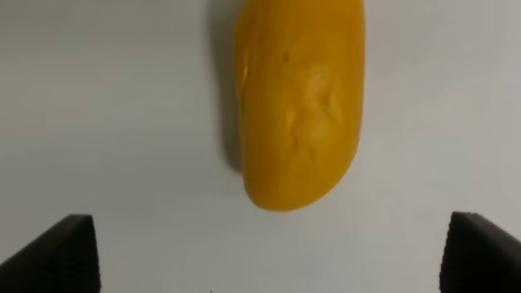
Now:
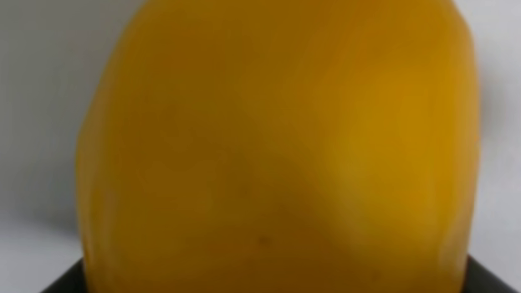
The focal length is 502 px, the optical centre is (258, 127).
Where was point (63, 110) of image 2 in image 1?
[197, 16]
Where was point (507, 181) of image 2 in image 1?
[391, 71]
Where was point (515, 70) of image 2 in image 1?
[394, 16]
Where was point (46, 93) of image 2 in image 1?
[191, 6]
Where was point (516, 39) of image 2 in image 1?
[394, 2]
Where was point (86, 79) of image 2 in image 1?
[211, 1]
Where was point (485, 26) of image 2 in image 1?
out of view
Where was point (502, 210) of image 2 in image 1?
[389, 87]
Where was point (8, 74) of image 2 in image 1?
out of view
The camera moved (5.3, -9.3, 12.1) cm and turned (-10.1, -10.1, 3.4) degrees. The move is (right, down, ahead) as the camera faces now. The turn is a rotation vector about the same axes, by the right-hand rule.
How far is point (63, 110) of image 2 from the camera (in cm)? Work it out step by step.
In image 1: (197, 16)
Lens distortion: small
With the camera's turn undone = (197, 16) rotated by (10.1, 10.1, -3.4) degrees = (276, -79)
Parallax in x = 276 - 63 = 213 px
Pixels from centre = 276 - 258 = 18 px
Depth = (focal length · move right - pixels from centre · move ahead) / parallax = (502 · 5.3 - 18 · 12.1) / 213 = (2660.6 - 217.8) / 213 = 2442.8 / 213 = 11.5 cm
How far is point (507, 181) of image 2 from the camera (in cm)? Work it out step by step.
In image 1: (391, 71)
Lens distortion: small
With the camera's turn undone = (391, 71) rotated by (10.1, 10.1, -3.4) degrees = (492, -40)
Parallax in y = -40 - 181 = -221 px
Pixels from centre = -40 - 127 = -167 px
Depth = (focal length · move down - pixels from centre · move ahead) / parallax = (502 · (-9.3) - (-167) · 12.1) / (-221) = (-4668.6 - (-2020.7)) / (-221) = -2647.9 / (-221) = 12.0 cm
